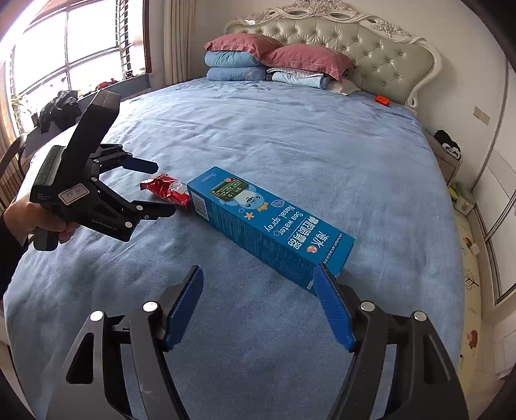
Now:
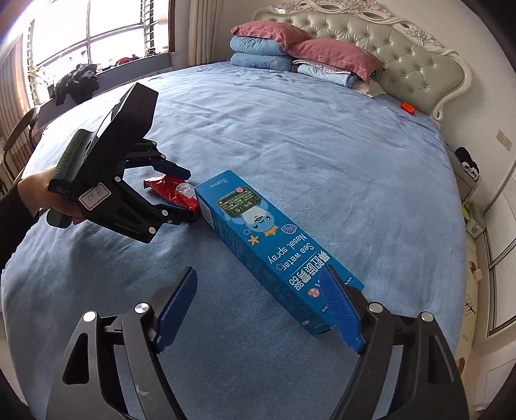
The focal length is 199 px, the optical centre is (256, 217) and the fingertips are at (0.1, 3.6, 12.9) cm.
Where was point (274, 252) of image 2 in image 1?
[269, 222]
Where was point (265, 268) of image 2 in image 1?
[264, 238]
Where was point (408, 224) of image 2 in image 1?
[393, 199]
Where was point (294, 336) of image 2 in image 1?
[302, 304]
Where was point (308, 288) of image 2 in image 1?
[306, 246]
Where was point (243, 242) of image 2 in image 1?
[240, 219]
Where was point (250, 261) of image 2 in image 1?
[248, 238]
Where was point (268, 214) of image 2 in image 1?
[257, 194]
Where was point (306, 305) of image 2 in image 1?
[307, 261]
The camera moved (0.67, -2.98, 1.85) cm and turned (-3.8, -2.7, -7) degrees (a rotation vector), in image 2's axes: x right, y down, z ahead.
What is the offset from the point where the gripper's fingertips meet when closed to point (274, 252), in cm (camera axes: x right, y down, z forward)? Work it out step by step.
In image 1: (269, 222)
Lens distortion: small
Without the rotation = (269, 222) rotated by (3.8, 2.7, 7) degrees = (279, 211)
Parallax in y = 211 - 252 = -41 px
Pixels from centre = 211 - 217 = -6 px
Depth = (focal length * move down - pixels from centre * move ahead) / parallax = (199 * (-2.98) - (-6) * 1.85) / (-41) = (-593.02 - (-11.1)) / (-41) = -581.92 / (-41) = 14.2 cm
Right of the camera = (x - centre x) * depth / focal length = (274 - 256) * 14.2 / 199 = 1.3 cm
Down from the camera = (y - centre y) * depth / focal length = (252 - 217) * 14.2 / 199 = 2.5 cm
Offset = (right, down, depth) - fingertips = (1.3, 2.5, 14.2) - (0.1, 3.6, 12.9) = (1.2, -1.1, 1.3) cm
If I closed now, would that point be between the fingertips? no
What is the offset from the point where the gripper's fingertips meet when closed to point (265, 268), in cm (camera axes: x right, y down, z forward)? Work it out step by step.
In image 1: (264, 238)
Lens distortion: small
Without the rotation = (264, 238) rotated by (3.8, 2.7, 7) degrees = (272, 226)
Parallax in y = 226 - 268 = -42 px
Pixels from centre = 226 - 217 = 9 px
Depth = (focal length * move down - pixels from centre * move ahead) / parallax = (199 * (-2.98) - 9 * 1.85) / (-42) = (-593.02 - 16.65) / (-42) = -609.67 / (-42) = 14.5 cm
Right of the camera = (x - centre x) * depth / focal length = (265 - 256) * 14.5 / 199 = 0.7 cm
Down from the camera = (y - centre y) * depth / focal length = (268 - 217) * 14.5 / 199 = 3.7 cm
Offset = (right, down, depth) - fingertips = (0.7, 3.7, 14.5) - (0.1, 3.6, 12.9) = (0.6, 0.1, 1.6) cm
If I closed now, would that point be between the fingertips? maybe
